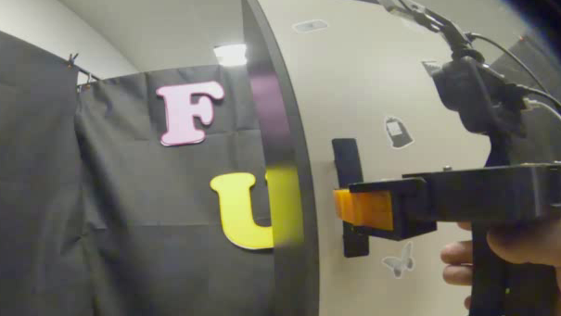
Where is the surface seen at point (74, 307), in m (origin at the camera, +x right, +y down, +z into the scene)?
(-0.688, 0.577, 0.711)

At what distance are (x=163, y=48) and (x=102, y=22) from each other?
79.4 cm

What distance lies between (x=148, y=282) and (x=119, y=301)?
6.01 inches

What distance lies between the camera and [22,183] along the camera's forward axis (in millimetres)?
697

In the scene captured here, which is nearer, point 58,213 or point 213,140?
point 58,213

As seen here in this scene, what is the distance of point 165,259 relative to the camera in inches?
37.34

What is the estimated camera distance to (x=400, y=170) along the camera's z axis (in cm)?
44.7

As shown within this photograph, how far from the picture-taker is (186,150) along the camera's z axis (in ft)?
3.942

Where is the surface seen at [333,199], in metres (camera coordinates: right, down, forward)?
(0.076, 0.062, 0.416)

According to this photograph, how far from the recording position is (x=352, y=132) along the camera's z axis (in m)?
0.451

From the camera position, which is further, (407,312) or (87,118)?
(87,118)

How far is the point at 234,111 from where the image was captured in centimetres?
135.7

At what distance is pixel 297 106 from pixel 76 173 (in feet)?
3.360

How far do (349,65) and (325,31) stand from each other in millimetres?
90

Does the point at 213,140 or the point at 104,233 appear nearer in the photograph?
the point at 104,233

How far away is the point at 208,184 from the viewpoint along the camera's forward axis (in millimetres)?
1142

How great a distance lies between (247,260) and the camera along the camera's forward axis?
3.356ft

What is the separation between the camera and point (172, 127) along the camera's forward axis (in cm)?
125.3

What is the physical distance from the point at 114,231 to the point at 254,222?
0.547 m

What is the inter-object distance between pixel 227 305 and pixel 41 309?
665 millimetres

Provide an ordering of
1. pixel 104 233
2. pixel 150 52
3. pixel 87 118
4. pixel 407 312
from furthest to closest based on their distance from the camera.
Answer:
pixel 150 52 > pixel 87 118 > pixel 104 233 > pixel 407 312

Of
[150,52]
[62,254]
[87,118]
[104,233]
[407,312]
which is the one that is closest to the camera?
[407,312]

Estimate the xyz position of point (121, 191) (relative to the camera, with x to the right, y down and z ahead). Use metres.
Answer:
(-0.612, 0.133, 1.026)
